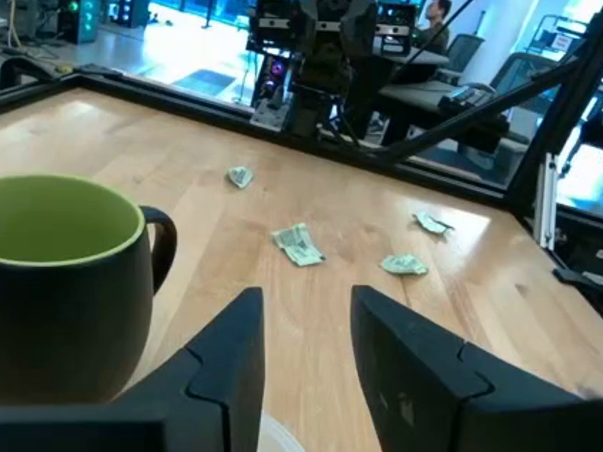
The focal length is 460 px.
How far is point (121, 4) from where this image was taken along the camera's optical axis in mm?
4174

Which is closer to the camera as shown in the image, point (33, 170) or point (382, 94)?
point (33, 170)

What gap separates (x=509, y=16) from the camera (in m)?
3.876

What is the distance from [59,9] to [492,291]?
4.608 metres

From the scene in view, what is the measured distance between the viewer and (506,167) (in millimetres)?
1092

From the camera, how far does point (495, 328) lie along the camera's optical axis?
431mm

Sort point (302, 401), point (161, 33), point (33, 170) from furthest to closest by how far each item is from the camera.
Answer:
point (161, 33)
point (33, 170)
point (302, 401)

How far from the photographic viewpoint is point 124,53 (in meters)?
3.714

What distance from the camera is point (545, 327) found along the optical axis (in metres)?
0.463

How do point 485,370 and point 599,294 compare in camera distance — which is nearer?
point 485,370

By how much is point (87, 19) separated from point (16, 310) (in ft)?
15.516

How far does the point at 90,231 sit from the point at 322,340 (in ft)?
0.610

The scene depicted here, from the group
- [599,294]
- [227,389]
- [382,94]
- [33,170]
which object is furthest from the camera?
[382,94]

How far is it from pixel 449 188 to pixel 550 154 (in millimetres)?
151

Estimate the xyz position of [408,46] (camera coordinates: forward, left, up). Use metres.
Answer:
(0.539, -0.121, 0.207)

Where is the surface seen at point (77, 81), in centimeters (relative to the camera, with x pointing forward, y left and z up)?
(69.2, 35.2, 22.6)

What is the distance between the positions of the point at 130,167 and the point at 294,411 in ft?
1.124

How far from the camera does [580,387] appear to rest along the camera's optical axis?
0.391m

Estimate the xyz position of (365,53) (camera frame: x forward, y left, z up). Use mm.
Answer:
(520, -70, 193)

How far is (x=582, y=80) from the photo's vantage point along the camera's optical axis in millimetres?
677

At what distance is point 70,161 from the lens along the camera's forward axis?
473 mm

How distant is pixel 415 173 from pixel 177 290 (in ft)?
1.674

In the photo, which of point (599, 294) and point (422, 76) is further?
point (422, 76)
